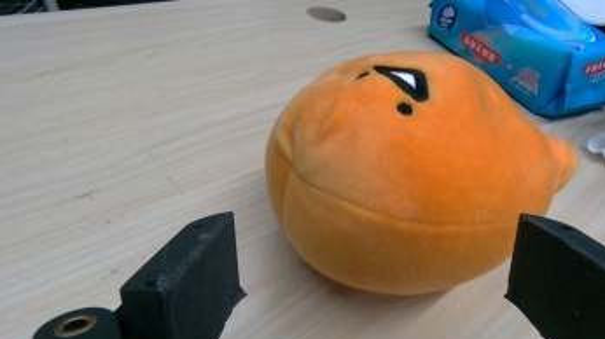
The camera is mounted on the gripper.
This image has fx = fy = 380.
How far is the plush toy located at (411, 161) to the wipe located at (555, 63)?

29.4 centimeters

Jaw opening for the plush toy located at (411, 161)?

10.9 centimeters

